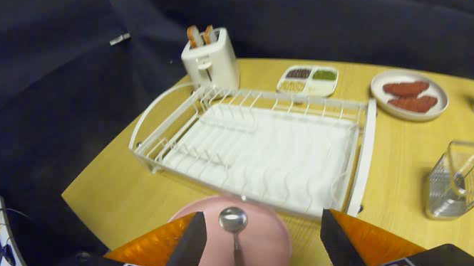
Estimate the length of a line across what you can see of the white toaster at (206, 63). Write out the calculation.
Physical size ≈ 12.6 cm
Edge pixels: (186, 70), (235, 55)
Size in the image = √((235 − 186)² + (70 − 55)²) = 51 px
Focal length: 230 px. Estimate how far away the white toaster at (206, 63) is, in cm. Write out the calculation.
Depth = focal length × physical size ÷ size in the image = 230 × 12.6 ÷ 51 = 56.8 cm
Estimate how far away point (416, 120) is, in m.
0.428
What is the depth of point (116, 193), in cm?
41.1
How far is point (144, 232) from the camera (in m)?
0.329
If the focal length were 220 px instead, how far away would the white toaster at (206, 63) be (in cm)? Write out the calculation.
Depth = focal length × physical size ÷ size in the image = 220 × 12.6 ÷ 51 = 54.4 cm
